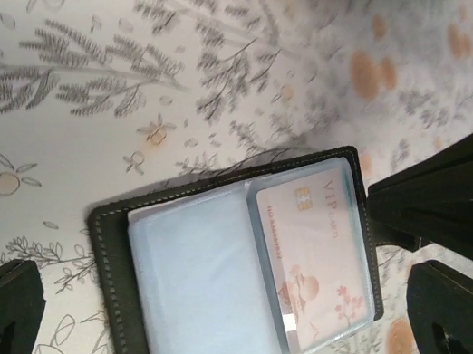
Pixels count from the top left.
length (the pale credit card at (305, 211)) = 9.1 cm
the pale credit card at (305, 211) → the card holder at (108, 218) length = 10.4 cm
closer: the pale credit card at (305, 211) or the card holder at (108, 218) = the card holder
